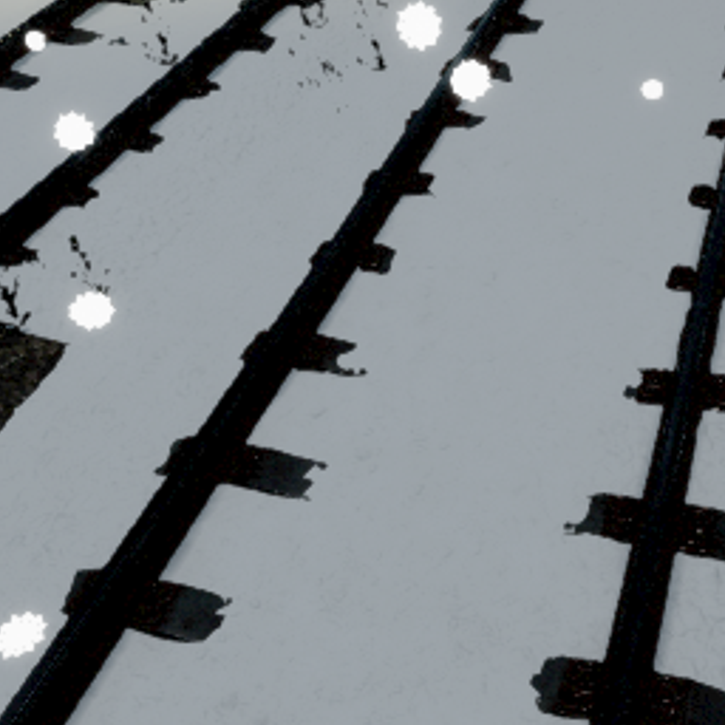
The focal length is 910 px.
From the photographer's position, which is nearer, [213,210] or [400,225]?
[400,225]

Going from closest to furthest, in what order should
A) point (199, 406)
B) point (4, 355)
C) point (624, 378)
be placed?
point (624, 378) → point (199, 406) → point (4, 355)

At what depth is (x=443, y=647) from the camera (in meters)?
3.35

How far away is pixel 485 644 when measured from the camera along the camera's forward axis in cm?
331

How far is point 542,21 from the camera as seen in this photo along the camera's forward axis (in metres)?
7.67

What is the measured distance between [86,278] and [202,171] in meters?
1.32

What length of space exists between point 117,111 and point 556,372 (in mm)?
4938

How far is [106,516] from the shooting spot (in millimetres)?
4278

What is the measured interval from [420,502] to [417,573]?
384mm

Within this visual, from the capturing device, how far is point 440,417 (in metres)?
4.36

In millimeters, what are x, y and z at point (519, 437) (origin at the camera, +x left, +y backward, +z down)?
(-743, -4118, 359)

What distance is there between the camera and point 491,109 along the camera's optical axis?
668 centimetres

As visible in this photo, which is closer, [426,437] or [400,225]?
[426,437]

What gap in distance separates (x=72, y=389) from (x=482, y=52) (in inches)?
160

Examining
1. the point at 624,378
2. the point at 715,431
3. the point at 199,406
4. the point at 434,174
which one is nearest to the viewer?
the point at 715,431

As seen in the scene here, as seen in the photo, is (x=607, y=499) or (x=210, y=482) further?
(x=210, y=482)

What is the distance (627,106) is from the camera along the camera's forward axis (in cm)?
635

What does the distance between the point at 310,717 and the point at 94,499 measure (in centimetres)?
167

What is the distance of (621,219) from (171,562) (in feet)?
10.4

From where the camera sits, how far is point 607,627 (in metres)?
3.24

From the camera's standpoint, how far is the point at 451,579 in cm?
359

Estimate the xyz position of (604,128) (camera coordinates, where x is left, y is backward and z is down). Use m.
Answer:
(-1.66, -6.18, -1.54)

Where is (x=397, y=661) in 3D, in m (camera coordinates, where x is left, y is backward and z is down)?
(-0.15, -3.37, 1.16)
